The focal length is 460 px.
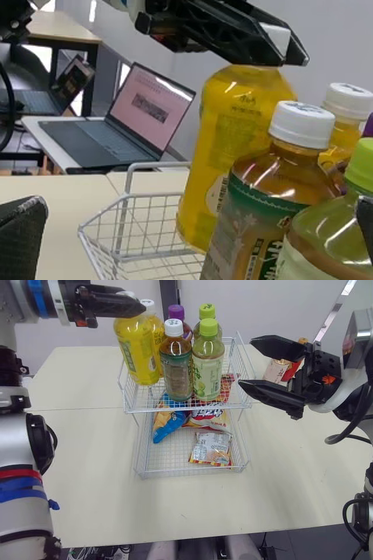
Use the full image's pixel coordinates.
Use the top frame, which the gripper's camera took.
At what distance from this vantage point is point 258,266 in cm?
22.2

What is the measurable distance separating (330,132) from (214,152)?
0.079 meters

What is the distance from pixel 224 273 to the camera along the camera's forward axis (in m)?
0.232

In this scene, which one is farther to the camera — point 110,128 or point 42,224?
point 110,128

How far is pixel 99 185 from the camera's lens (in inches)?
29.87

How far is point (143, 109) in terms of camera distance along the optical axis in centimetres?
133.9

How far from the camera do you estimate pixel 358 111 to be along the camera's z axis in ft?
0.926

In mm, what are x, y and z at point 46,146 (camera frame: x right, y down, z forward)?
(-368, 16, 1195)

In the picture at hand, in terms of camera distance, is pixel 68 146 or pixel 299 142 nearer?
pixel 299 142

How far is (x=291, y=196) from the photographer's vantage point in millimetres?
212

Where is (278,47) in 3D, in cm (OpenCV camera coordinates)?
(5.2, -5.2, 26.7)

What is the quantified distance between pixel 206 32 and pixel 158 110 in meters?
1.017

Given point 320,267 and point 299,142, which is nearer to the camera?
point 320,267

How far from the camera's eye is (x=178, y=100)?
1.262m

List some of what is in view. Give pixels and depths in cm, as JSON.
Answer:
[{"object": "laptop", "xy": [133, 114], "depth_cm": 136.3}]

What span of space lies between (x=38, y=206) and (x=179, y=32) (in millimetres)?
227

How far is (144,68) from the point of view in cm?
139.6

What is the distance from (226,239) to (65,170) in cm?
90.7
